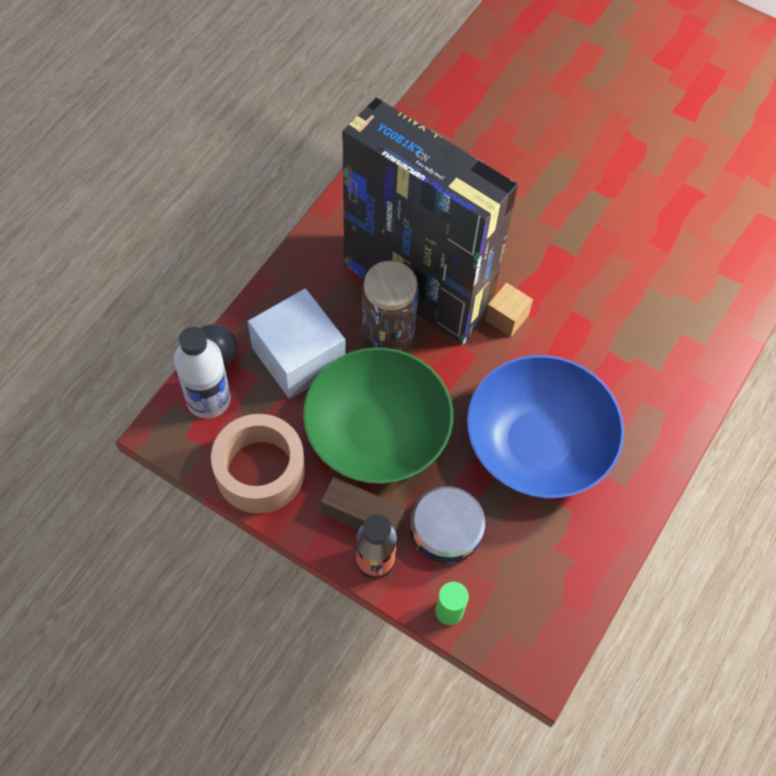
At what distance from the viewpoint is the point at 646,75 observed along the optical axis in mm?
1615

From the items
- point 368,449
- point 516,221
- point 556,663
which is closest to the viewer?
point 556,663

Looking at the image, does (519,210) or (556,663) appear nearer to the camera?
(556,663)

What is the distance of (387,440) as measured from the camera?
134.0 centimetres

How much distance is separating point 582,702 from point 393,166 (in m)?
1.267

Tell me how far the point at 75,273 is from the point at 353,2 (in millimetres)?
1032

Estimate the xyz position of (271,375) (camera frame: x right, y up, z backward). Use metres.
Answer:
(-0.144, 0.016, -1.378)

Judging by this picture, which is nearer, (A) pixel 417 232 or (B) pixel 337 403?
(A) pixel 417 232

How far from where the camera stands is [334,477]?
127.6 cm

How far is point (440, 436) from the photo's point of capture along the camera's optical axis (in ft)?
4.317

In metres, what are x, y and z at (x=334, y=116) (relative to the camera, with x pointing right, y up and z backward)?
(-0.131, 0.661, -2.698)

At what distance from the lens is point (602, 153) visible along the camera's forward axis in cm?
154.9

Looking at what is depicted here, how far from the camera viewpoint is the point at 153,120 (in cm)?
267.6

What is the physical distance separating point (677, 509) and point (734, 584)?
183 mm

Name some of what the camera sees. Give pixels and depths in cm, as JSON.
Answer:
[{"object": "bowl", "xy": [545, 426], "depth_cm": 135.4}, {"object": "cube", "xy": [508, 310], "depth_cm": 138.4}]

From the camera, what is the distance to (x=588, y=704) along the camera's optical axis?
6.841 feet

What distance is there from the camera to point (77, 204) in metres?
2.560

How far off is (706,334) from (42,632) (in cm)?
138.1
